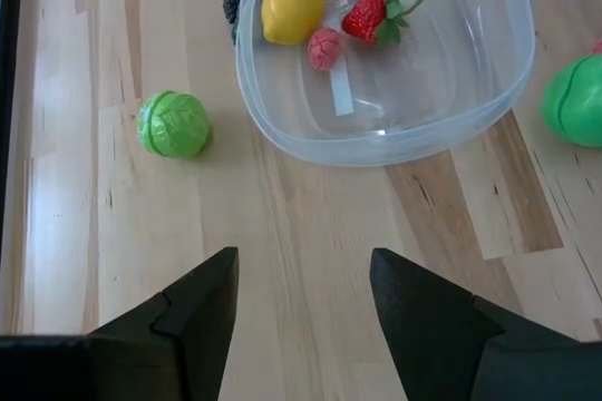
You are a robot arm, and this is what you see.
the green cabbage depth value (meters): 0.25
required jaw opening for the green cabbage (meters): 0.05
